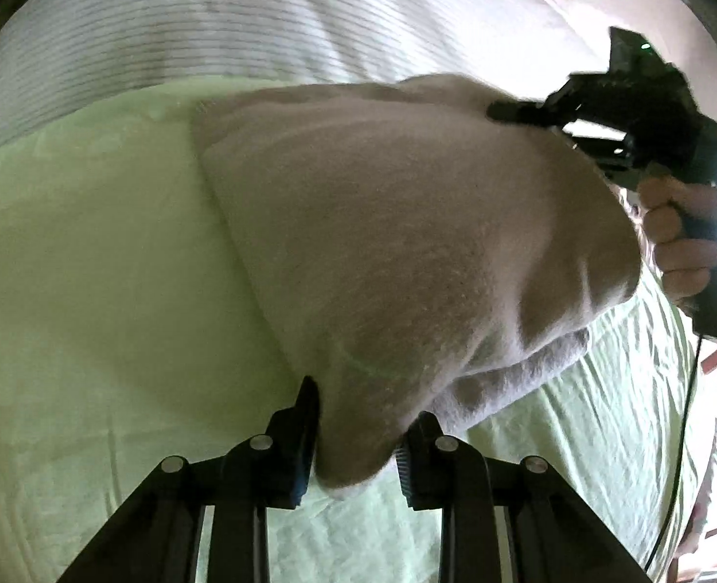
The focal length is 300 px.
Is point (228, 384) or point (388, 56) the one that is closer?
point (228, 384)

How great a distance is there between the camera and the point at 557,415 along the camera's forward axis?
0.602ft

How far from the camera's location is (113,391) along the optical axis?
0.125m

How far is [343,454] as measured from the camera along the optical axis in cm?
8.9

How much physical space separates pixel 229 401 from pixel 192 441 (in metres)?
0.032

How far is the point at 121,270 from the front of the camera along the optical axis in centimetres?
16.0

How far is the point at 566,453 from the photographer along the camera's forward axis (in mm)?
168

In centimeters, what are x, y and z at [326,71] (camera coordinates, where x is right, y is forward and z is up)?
(-3.8, 28.5, 26.3)

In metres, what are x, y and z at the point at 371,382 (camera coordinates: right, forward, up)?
(0.004, 0.095, -0.030)

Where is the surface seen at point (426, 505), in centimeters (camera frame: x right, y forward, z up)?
(1.8, 6.2, -5.5)

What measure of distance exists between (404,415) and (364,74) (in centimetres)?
38.0

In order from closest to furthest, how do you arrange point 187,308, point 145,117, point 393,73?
point 187,308
point 145,117
point 393,73

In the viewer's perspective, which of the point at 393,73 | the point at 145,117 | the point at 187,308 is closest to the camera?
the point at 187,308

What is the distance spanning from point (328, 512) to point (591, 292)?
18.9 cm

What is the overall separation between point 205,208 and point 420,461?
0.221 meters

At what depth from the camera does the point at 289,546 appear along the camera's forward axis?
11.1 centimetres

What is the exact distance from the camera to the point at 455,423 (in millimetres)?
149

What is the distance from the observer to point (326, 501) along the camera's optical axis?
0.131m

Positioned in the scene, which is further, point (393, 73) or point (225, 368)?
point (393, 73)

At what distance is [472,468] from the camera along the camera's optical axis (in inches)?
2.42

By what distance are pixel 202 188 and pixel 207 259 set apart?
71 mm

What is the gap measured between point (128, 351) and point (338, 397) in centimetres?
14.0
